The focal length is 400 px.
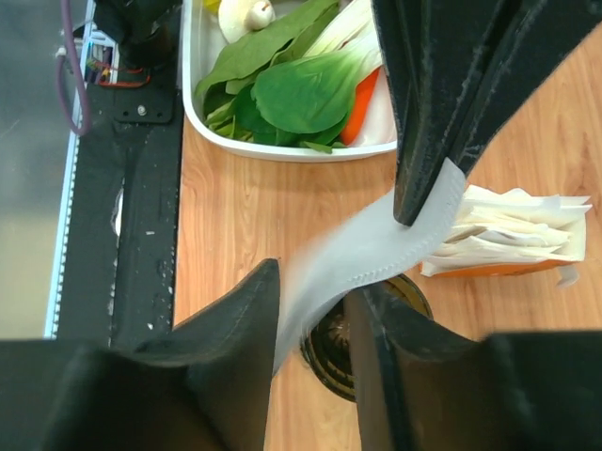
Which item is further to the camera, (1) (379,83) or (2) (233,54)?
(1) (379,83)

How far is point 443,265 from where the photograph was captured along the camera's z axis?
0.46 meters

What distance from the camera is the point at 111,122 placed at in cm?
50.1

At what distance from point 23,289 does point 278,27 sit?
419 mm

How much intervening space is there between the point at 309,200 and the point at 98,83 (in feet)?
1.00

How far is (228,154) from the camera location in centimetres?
51.3

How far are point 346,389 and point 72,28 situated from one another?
55.1 cm

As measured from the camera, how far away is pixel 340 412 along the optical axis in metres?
0.45

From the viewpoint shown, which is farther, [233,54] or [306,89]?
[233,54]

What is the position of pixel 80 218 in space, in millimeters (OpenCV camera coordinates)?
(-252, -8, 470)

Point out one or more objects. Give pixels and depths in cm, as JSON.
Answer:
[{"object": "coffee filter", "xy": [364, 246], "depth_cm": 13.0}]

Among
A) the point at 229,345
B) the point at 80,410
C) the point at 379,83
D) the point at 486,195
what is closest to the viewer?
the point at 80,410

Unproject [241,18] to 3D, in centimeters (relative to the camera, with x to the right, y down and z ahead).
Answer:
(-7.3, -25.6, 49.7)

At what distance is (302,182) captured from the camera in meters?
0.51

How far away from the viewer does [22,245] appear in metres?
0.46

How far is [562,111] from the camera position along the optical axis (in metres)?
0.58

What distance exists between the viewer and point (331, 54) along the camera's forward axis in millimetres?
461

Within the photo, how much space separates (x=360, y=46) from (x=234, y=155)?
202mm
